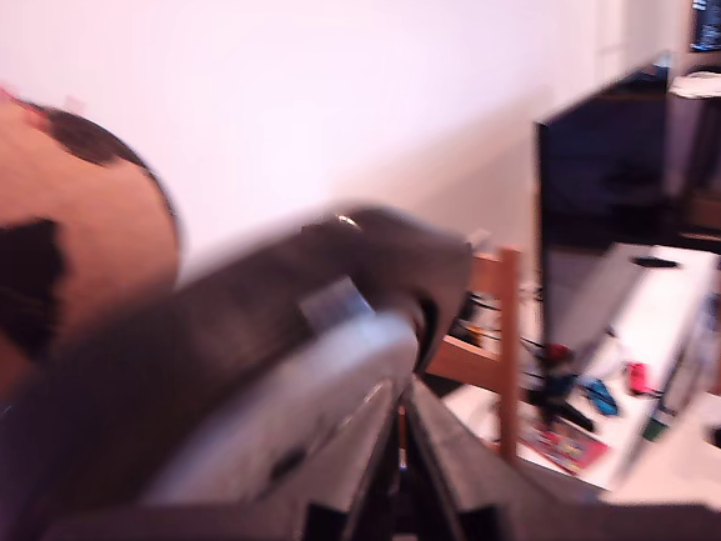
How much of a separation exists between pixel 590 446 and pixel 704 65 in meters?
1.763

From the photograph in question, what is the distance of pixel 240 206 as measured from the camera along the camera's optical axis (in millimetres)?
798

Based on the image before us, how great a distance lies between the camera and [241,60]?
0.757 meters

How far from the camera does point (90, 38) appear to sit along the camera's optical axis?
24.09 inches

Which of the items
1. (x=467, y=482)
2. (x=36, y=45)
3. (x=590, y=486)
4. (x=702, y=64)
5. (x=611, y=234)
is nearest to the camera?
(x=467, y=482)

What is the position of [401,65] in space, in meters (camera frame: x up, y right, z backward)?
(0.364, 0.073, -0.996)

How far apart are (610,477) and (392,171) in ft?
2.045

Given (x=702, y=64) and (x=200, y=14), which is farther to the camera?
(x=702, y=64)

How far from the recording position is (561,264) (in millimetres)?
990

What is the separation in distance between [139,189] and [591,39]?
4.853ft

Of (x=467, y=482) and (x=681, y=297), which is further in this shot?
(x=681, y=297)

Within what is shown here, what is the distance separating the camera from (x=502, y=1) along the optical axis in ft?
3.899

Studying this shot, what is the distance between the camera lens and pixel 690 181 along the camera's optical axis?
2117mm

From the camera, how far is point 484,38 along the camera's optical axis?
3.823 ft

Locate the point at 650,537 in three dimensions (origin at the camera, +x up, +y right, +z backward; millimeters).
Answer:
(-25, 27, -52)

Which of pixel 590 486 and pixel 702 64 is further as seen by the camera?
pixel 702 64

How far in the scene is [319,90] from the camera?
0.865m

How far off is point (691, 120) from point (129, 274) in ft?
7.185

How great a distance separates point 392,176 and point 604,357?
0.600m

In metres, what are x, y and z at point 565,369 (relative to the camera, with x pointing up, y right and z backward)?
(-0.189, 0.391, -1.073)

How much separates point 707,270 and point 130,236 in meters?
1.525

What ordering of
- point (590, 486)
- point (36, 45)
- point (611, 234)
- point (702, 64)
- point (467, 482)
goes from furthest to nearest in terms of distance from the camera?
point (702, 64) → point (611, 234) → point (590, 486) → point (36, 45) → point (467, 482)

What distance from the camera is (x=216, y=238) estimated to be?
2.556 ft
